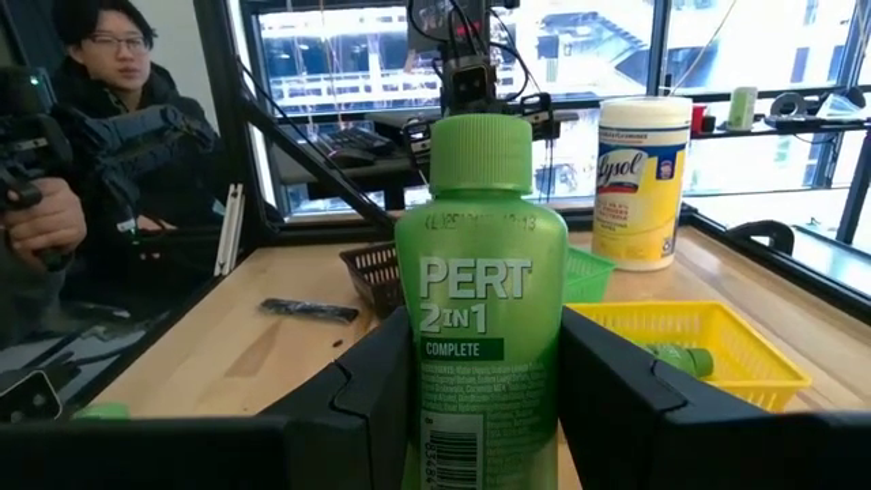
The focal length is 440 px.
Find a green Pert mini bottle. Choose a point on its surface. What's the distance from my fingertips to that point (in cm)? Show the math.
Where the fingertips would meet: at (487, 321), depth ≈ 10.9 cm
Green Pert mini bottle: at (482, 244), depth ≈ 8.5 cm
Ahead = object depth − fingertip depth = 8.5 − 10.9 = -2.4 cm
Right of the fingertips ≈ -0.3 cm
Down from the fingertips ≈ -1.9 cm
Total distance = √(ahead² + right² + down²) = √((-2.4)² + (-0.3)² + (-1.9)²) = 3.1 cm
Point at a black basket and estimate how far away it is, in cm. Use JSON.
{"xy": [373, 266], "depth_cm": 55.5}
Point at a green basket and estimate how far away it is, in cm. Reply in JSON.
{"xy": [588, 267], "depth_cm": 48.1}
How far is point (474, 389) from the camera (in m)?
0.084
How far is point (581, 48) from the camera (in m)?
3.342
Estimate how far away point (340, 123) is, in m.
3.368
